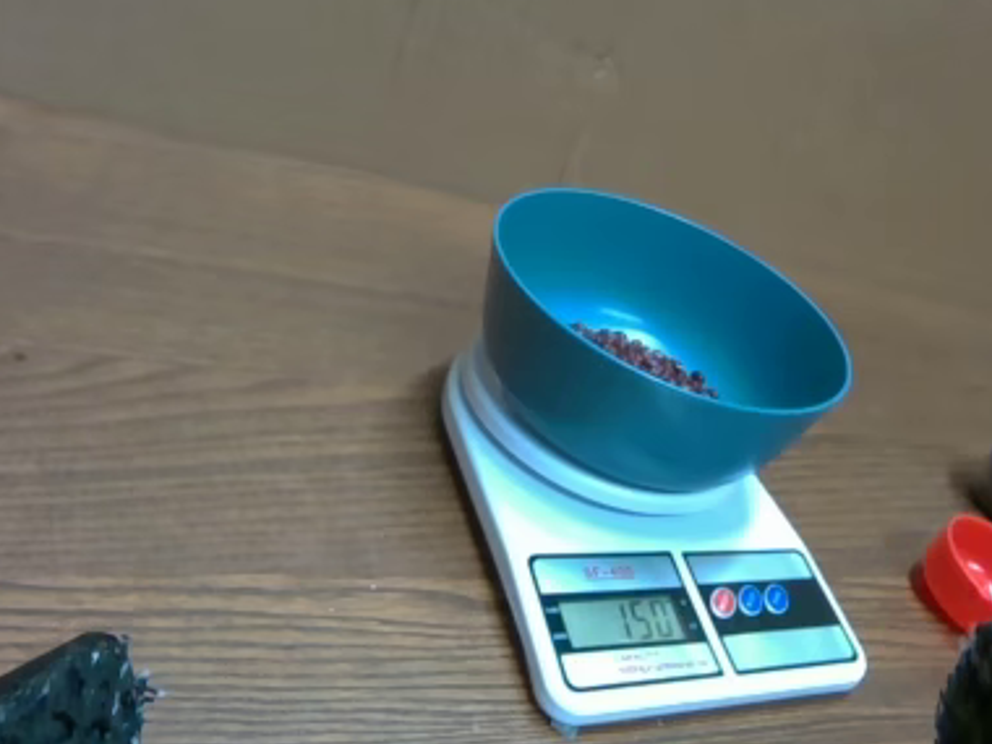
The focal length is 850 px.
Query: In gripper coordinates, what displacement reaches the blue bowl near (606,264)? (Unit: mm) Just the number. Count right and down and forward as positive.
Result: 27, 67, 353
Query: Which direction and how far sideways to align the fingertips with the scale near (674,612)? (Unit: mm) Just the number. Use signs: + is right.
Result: 47
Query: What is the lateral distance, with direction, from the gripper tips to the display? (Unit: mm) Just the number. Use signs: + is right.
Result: 26
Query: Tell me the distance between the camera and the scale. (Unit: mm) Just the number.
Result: 333
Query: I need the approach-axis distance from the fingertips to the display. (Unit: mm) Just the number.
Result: 178
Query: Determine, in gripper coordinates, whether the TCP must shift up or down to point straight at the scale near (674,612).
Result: down
